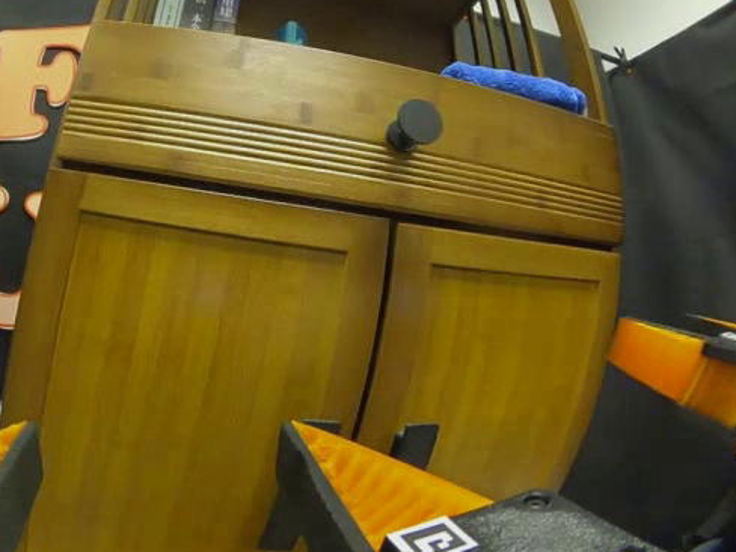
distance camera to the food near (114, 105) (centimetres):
food not found
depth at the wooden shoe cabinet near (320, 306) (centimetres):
37
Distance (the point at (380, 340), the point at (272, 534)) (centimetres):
20
